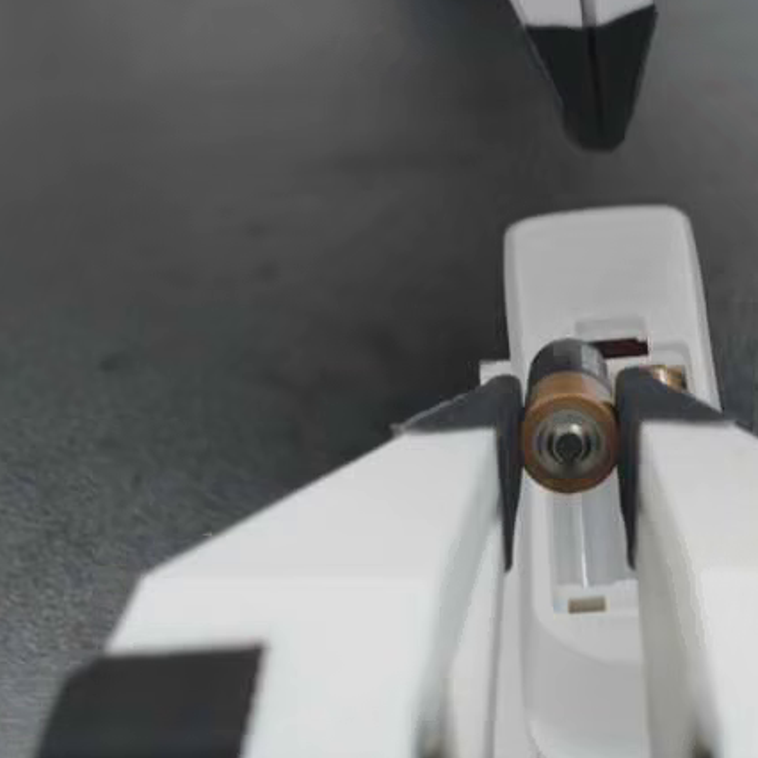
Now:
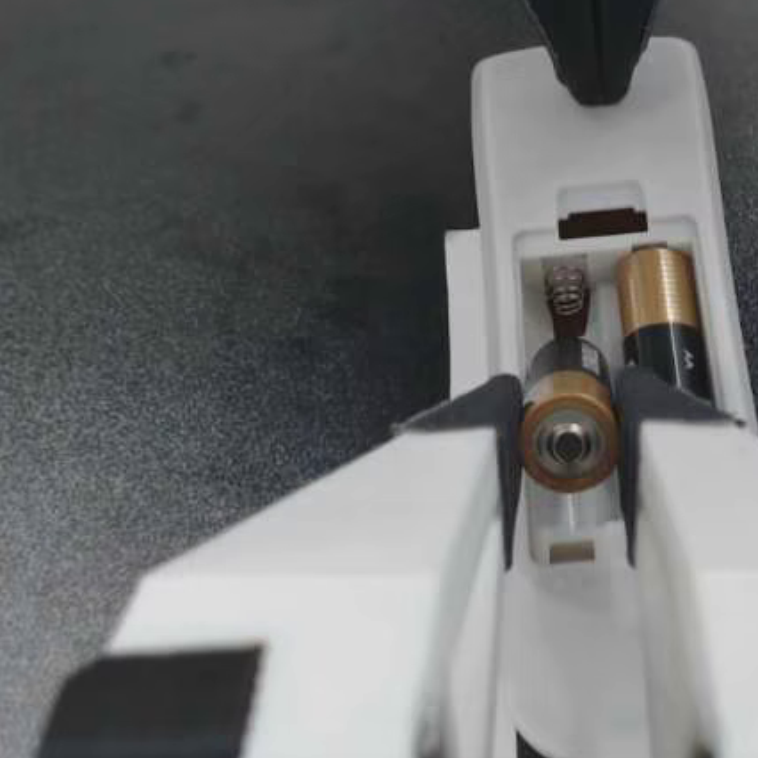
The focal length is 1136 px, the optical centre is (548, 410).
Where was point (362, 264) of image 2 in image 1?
[409, 389]
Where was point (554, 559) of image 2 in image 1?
[570, 610]
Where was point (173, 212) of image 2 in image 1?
[252, 348]
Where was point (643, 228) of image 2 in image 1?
[644, 353]
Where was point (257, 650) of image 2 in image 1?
on the gripper
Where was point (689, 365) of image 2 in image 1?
hidden
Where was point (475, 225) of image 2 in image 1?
[506, 355]
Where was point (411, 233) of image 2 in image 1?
[451, 365]
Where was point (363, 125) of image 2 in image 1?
[412, 280]
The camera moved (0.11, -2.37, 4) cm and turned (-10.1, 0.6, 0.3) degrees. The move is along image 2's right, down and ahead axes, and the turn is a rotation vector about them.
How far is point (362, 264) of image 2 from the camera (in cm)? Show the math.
Same point in image 1: (409, 389)
Lens distortion: small
Corrected for the turn = (409, 389) rotated by (10.1, -0.6, -0.3) degrees = (393, 187)
Parallax in y = 187 - 264 = -77 px
Pixels from centre = 187 - 410 = -223 px
Depth = (focal length × move down - pixels from centre × move ahead) / parallax = (1136 × (-2.37) - (-223) × 4) / (-77) = (-2692.32 - (-892)) / (-77) = -1800.32 / (-77) = 23.4 cm
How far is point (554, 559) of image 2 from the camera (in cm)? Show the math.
Same point in image 1: (570, 610)
Lens distortion: small
Corrected for the turn = (570, 610) rotated by (10.1, -0.6, -0.3) degrees = (558, 408)
Parallax in y = 408 - 559 = -151 px
Pixels from centre = 408 - 410 = -2 px
Depth = (focal length × move down - pixels from centre × move ahead) / parallax = (1136 × (-2.37) - (-2) × 4) / (-151) = (-2692.32 - (-8)) / (-151) = -2684.32 / (-151) = 17.8 cm
